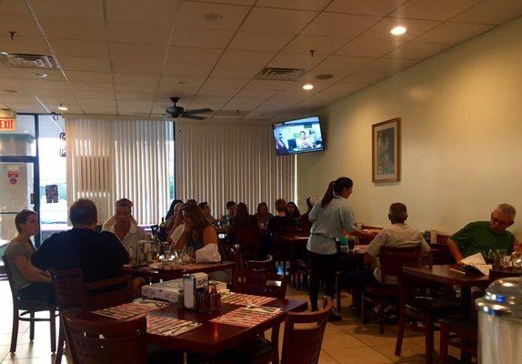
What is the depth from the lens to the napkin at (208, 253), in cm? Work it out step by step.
Edges: (194, 254), (220, 254)
Physical span across the view ≈ 23.9 cm
Span in the image = 220 − 194 = 26 px
Focal length ≈ 470 px
Distance from the camera = focal length × physical span / span in the image = 470 × 23.9 / 26 = 432.0 cm
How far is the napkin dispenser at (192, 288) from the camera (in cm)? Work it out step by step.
Edges: (194, 272), (194, 308)
Physical span across the view ≈ 20.8 cm
Span in the image = 308 − 272 = 36 px
Distance from the camera = focal length × physical span / span in the image = 470 × 20.8 / 36 = 271.6 cm
